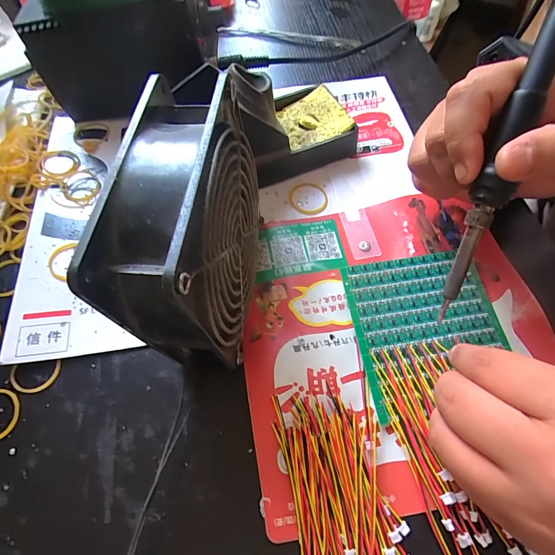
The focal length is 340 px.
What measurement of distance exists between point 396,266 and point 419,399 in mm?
87

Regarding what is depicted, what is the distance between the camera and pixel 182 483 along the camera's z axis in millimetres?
191

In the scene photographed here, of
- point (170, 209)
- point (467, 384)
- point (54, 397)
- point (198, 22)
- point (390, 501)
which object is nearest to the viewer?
point (170, 209)

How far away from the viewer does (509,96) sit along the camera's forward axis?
0.17m

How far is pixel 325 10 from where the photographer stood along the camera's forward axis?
0.40 m

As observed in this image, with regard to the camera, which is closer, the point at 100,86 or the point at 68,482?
the point at 68,482

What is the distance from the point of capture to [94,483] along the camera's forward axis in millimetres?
192

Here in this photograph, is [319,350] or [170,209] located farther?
[319,350]

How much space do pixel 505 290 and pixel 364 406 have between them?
5.03 inches

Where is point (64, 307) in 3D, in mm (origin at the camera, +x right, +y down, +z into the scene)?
(-148, 20, 236)

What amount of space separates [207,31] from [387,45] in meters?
0.20

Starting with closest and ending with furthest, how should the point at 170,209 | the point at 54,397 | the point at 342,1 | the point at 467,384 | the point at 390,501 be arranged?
the point at 170,209 → the point at 467,384 → the point at 390,501 → the point at 54,397 → the point at 342,1

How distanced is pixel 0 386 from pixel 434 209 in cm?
32.2

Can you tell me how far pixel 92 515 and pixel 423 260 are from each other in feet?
0.83

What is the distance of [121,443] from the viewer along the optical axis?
201 mm

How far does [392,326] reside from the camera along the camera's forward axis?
22.0 centimetres

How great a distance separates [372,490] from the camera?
7.00 inches

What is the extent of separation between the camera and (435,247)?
0.25m

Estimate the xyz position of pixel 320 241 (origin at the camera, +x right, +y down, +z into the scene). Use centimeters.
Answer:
(3.3, -2.7, 25.8)

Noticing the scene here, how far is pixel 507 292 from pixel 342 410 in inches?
5.58

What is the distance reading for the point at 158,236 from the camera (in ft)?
0.44

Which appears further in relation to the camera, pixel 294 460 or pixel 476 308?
pixel 476 308

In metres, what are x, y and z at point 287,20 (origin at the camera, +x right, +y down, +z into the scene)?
(0.011, -0.294, 0.389)
